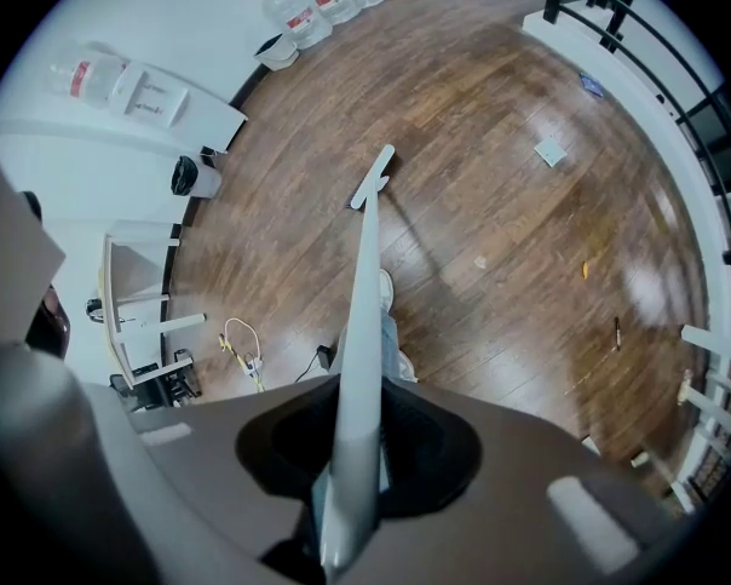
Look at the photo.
I'm trying to tell which is farther from the camera, the spot at (331, 162) or the spot at (517, 389).

the spot at (331, 162)

Tell me which of the handle at (366, 296) and the spot at (464, 246) is more distant from the lens.

the spot at (464, 246)

How much more remote from the camera is the spot at (216, 228) than the spot at (277, 284)?

18.0 cm

The spot at (375, 132) — depth?

54.4 cm

I'd like the distance from the camera to the spot at (239, 224).

87.5 cm

